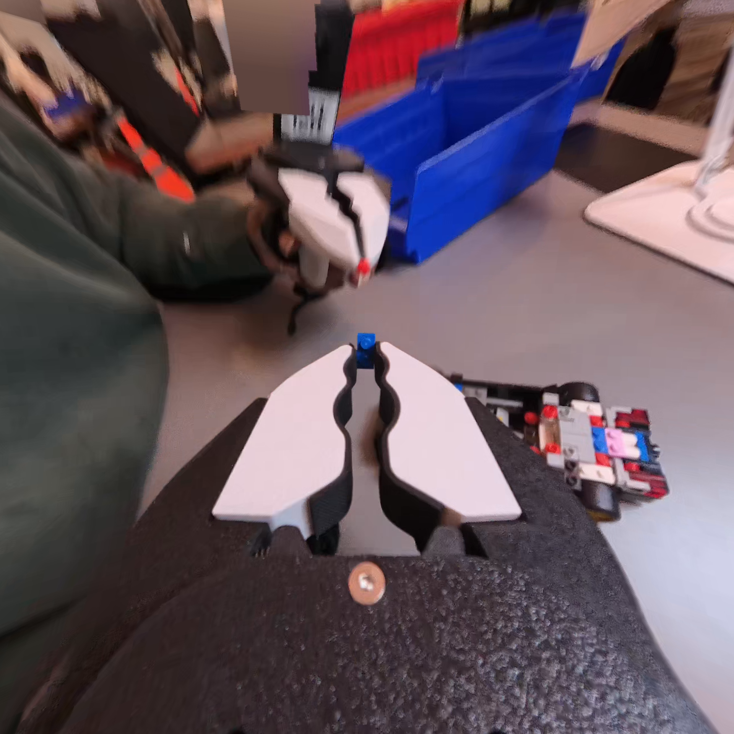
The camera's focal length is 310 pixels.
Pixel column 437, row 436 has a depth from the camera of 82 millimeters.
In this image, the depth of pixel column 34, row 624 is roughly 163 millimeters.
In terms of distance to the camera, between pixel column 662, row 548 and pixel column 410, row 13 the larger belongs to pixel column 410, row 13.
